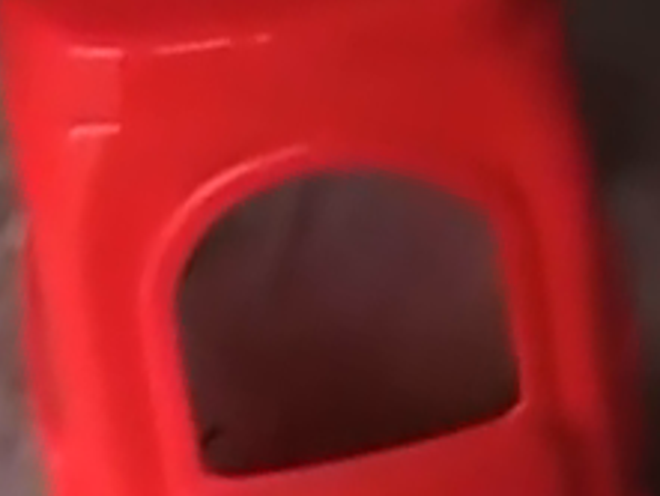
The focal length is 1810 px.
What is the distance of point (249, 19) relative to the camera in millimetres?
923

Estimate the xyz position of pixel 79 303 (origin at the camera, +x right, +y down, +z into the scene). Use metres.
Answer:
(-0.140, 0.031, 1.053)

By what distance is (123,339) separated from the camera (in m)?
1.046

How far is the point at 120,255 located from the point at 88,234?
0.022 metres

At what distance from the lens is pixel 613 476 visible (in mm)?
1186

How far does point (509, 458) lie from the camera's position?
3.586 feet

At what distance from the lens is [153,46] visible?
93.3cm

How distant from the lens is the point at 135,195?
968mm

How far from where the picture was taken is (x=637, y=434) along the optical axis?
1.202m

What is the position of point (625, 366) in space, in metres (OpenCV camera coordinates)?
(0.196, 0.079, 1.196)

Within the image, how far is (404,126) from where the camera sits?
94.6 centimetres

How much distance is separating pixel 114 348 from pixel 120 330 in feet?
0.058

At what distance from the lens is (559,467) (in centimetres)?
114.4

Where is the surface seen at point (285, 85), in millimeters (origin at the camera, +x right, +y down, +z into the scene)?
(-22, -82, 921)
